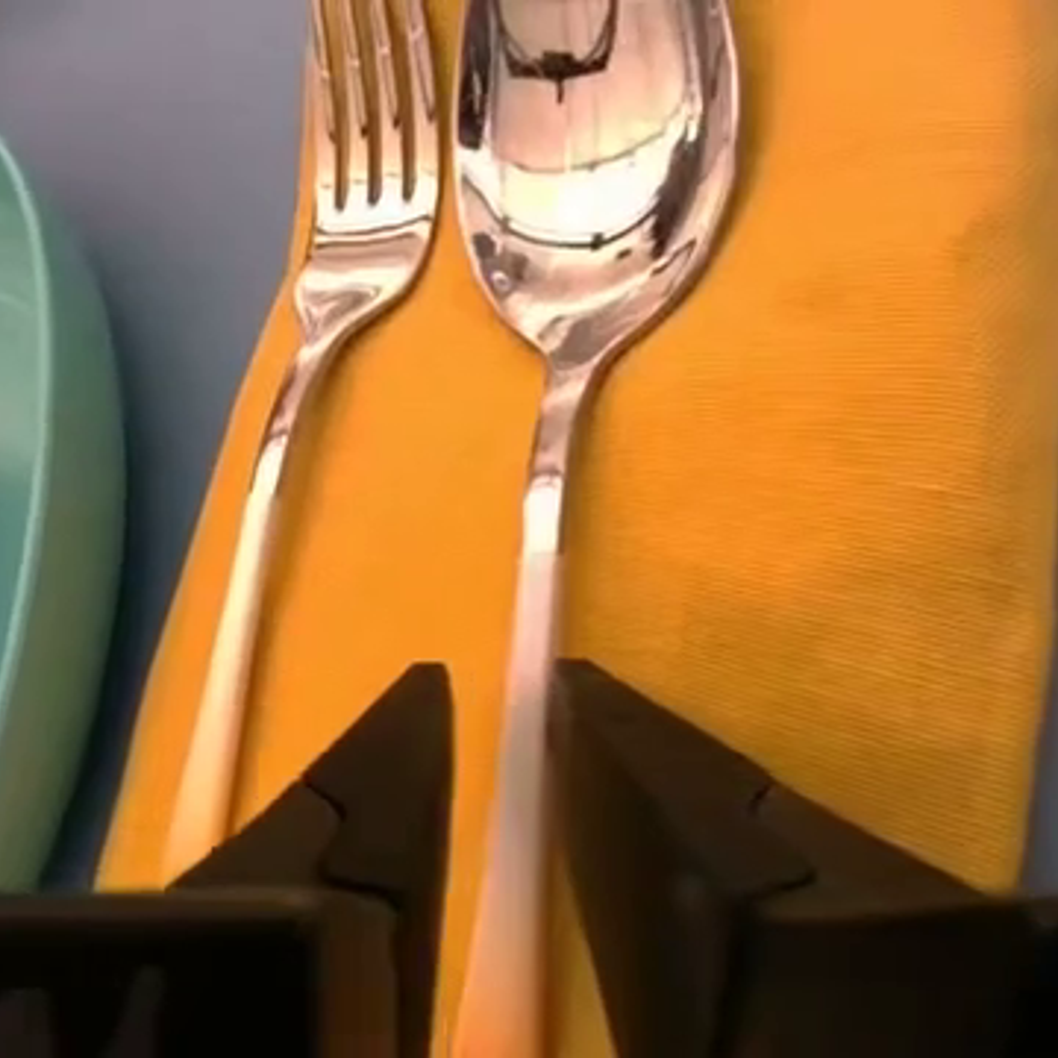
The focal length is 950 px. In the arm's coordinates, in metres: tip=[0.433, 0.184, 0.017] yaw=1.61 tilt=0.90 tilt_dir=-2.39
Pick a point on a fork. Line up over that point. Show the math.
Fork: pixel (357, 177)
Spot straight below the gripper: (497, 687)
Gap right in the picture ≈ -0.029 m
Gap up in the picture ≈ 0.085 m
Picture right, in the arm's axes = (cos(yaw), sin(yaw)) = (cos(1.61), sin(1.61)) = (-0.039, 0.999)
Picture up, in the arm's axes = (-sin(yaw), cos(yaw)) = (-0.999, -0.039)
Move = gap right × picture right + gap up × picture up = -0.029 × (-0.039, 0.999) + 0.085 × (-0.999, -0.039) = (-0.084, -0.032) m
New position = tip + move = (0.433, 0.184) + (-0.084, -0.032) = (0.349, 0.152) m
Length of the move = √((-0.084)² + (-0.032)²) = 0.090 m
Lined up already (within 0.02 m)? 0.090 ≥ 0.02, so no
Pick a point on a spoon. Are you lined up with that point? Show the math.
Spoon: pixel (595, 119)
Spot straight below the gripper: (497, 687)
Gap right in the picture ≈ 0.015 m
Gap up in the picture ≈ 0.072 m
Picture right, in the arm's axes = (cos(yaw), sin(yaw)) = (cos(1.61), sin(1.61)) = (-0.039, 0.999)
Picture up, in the arm's axes = (-sin(yaw), cos(yaw)) = (-0.999, -0.039)
Move = gap right × picture right + gap up × picture up = 0.015 × (-0.039, 0.999) + 0.072 × (-0.999, -0.039) = (-0.073, 0.012) m
New position = tip + move = (0.433, 0.184) + (-0.073, 0.012) = (0.360, 0.196) m
Length of the move = √((-0.073)² + 0.012²) = 0.074 m
Lined up (within 0.02 m)? 0.074 ≥ 0.02, so no
